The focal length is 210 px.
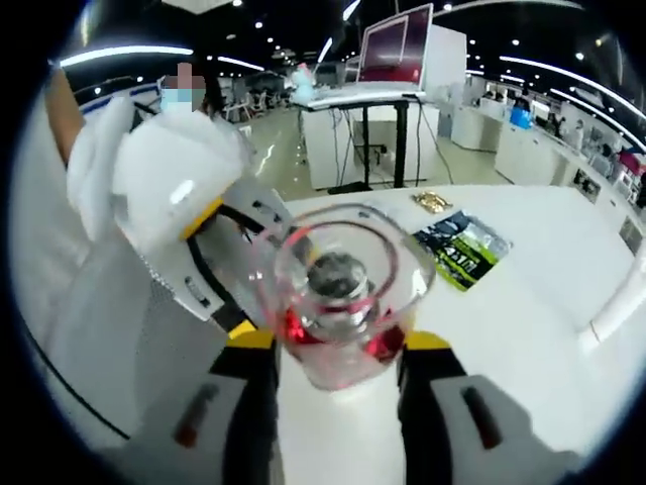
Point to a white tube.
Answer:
(616, 308)

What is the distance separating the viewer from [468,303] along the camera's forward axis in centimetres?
19.8

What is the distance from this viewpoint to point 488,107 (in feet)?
7.203

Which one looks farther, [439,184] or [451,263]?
[439,184]

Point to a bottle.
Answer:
(338,303)

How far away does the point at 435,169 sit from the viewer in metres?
2.258

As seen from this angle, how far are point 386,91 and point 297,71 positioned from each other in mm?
296

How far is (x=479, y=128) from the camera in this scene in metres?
2.647

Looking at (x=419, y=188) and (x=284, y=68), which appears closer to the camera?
(x=419, y=188)

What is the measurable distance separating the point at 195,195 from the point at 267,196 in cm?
8.7

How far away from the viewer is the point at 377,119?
1.555 metres

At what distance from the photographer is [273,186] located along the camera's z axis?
2157 mm

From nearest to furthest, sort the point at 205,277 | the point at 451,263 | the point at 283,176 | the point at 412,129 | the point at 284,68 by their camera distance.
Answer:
the point at 205,277 < the point at 451,263 < the point at 412,129 < the point at 283,176 < the point at 284,68

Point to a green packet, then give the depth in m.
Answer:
(459, 253), 0.255 m

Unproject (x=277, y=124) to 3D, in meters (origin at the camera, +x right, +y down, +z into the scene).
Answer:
(-1.452, -2.719, 4.480)

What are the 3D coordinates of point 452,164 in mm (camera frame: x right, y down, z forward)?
(1533, -967, 2397)

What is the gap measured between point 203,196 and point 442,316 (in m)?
0.226

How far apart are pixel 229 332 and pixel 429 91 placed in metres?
4.778

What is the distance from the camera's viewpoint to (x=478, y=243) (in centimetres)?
26.6

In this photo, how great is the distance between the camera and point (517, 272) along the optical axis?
0.710 ft
